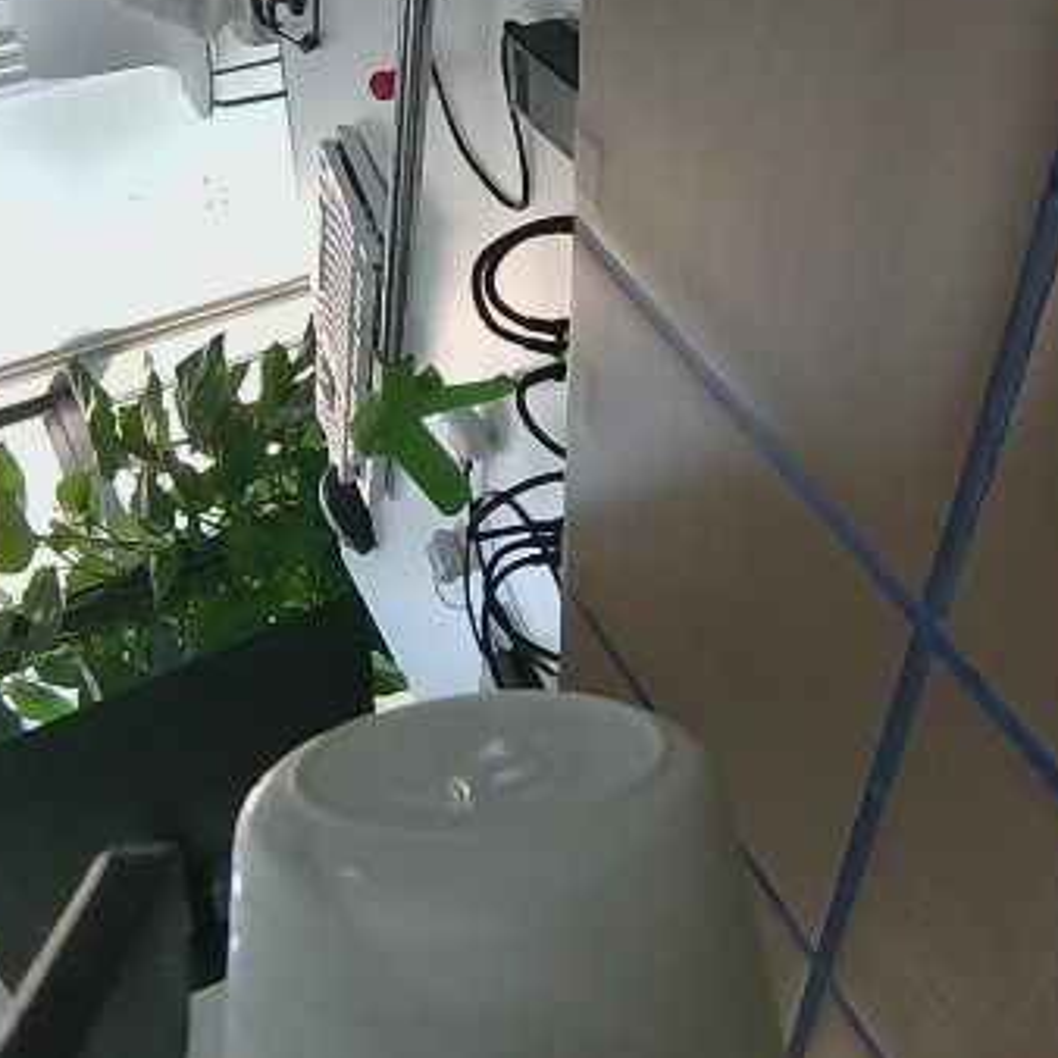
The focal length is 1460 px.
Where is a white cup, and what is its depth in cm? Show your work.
Location: (493, 906)
Edges: (233, 896), (749, 896)
Apparent size = 749 − 233 = 516 px
True size ≈ 5.9 cm
Depth = focal length × true size ÷ apparent size = 1460 × 5.9 ÷ 516 = 16.7 cm
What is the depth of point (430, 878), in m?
0.154
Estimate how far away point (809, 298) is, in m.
0.472
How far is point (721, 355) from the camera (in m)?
0.539
